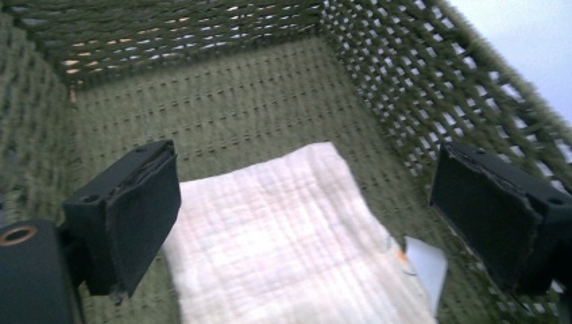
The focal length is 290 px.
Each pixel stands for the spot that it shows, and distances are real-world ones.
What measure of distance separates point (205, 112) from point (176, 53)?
7.5 centimetres

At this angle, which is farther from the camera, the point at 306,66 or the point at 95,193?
the point at 306,66

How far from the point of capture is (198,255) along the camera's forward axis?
0.182 meters

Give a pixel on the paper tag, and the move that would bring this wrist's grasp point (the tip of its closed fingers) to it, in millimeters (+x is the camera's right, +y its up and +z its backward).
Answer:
(426, 266), offset (90, -72, -95)

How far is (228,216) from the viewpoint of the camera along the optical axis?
0.643 ft

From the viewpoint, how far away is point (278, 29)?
300mm

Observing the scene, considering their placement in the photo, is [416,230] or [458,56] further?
[416,230]

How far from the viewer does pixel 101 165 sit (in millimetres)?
233

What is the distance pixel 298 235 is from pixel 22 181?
0.539 feet

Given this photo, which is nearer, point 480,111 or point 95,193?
point 95,193

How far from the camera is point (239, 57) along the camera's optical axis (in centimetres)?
29.2

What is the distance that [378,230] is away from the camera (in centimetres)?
19.5

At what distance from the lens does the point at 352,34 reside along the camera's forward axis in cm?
26.0

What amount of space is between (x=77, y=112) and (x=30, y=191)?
112 mm

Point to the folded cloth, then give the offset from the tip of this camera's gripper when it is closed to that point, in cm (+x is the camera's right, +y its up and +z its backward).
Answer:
[283,236], offset (-1.1, -4.8, -8.4)

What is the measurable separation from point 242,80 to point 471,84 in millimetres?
190

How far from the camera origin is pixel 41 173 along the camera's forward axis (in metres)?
0.183

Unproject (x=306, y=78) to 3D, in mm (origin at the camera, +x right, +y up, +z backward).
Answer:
(20, 81, -284)

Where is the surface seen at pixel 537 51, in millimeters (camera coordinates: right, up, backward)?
(282, 124, -326)
